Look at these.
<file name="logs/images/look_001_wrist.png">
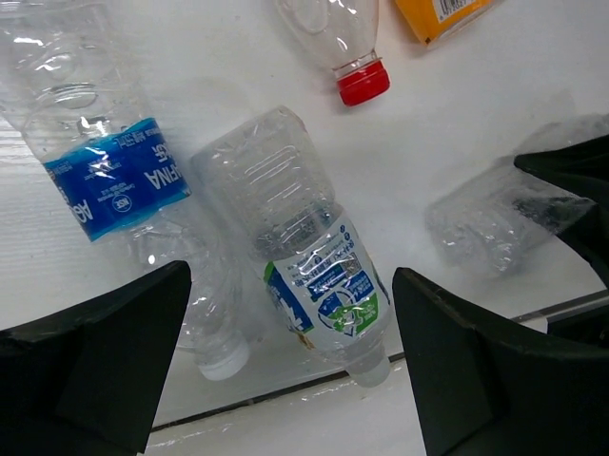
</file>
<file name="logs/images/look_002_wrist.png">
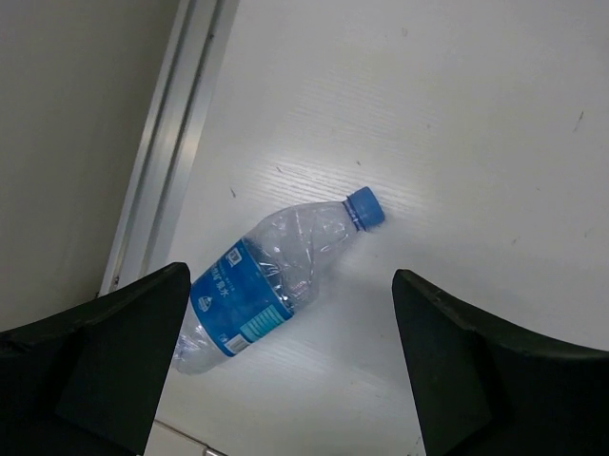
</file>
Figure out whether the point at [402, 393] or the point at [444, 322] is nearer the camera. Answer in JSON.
{"estimate": "point at [444, 322]"}

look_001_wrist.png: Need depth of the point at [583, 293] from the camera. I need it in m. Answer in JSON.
{"estimate_m": 0.408}

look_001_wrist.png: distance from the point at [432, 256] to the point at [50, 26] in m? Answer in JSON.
{"estimate_m": 0.302}

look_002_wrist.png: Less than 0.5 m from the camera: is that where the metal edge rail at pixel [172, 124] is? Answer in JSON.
{"estimate": true}

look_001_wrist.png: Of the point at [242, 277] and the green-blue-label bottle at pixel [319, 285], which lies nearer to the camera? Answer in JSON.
{"estimate": "green-blue-label bottle at pixel [319, 285]"}

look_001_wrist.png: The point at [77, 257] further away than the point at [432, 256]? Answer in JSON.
{"estimate": false}

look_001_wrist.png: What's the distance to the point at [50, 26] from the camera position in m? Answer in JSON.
{"estimate_m": 0.196}

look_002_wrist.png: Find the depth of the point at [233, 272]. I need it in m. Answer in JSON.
{"estimate_m": 0.302}

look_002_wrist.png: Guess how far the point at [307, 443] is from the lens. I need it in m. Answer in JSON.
{"estimate_m": 0.333}

